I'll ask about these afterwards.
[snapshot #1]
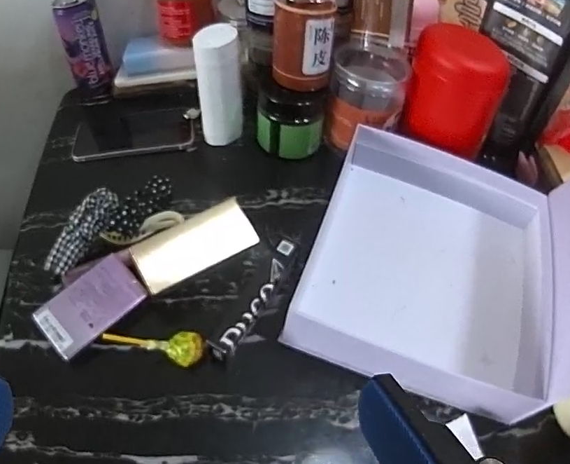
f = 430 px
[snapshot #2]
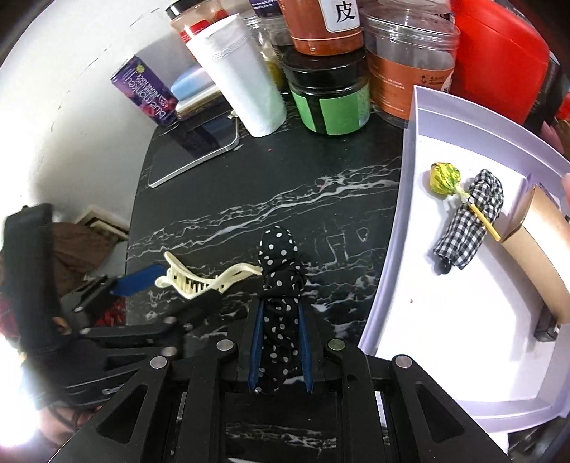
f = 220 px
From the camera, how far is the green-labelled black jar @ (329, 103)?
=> Close to 6.1 inches.
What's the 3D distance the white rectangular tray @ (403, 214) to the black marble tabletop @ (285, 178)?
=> Somewhere around 4.2 inches.
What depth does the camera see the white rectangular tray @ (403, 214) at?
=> Estimated at 5.9 inches.
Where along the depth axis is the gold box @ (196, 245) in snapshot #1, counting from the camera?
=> About 13.7 inches from the camera.
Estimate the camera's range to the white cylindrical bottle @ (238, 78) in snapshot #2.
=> It's about 6.0 inches away.
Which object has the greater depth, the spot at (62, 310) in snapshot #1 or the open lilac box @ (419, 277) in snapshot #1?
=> That would be the open lilac box @ (419, 277) in snapshot #1.
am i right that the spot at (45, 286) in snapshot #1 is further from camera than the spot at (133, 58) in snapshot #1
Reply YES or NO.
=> NO.
